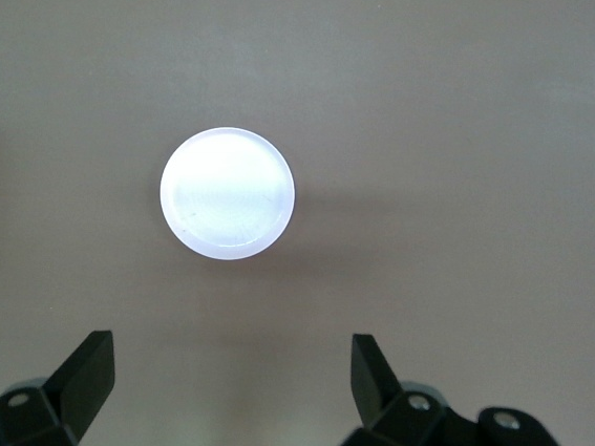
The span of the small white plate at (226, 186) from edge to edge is 0.18m.
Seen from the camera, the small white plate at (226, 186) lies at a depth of 0.56m.
